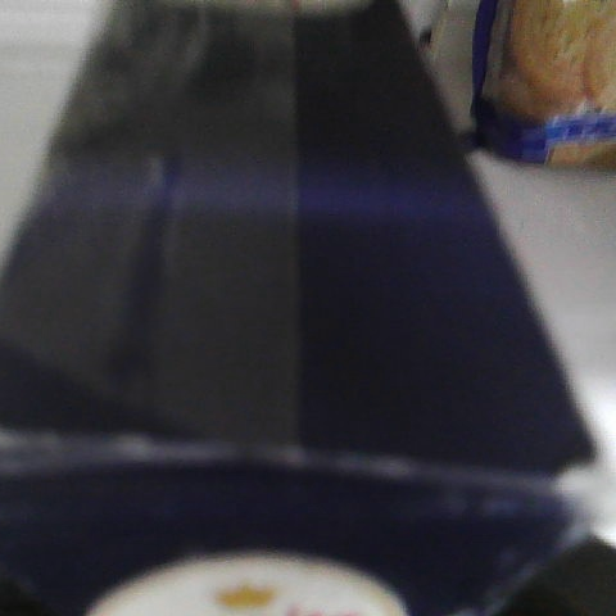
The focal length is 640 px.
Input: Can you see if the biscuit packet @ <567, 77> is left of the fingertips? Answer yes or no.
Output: No.
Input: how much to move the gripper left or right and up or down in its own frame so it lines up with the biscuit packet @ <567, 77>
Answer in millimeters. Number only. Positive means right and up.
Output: [113, 59]
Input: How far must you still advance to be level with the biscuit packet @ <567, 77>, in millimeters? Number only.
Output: 131
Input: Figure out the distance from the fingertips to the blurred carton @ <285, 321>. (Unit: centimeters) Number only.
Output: 5.9
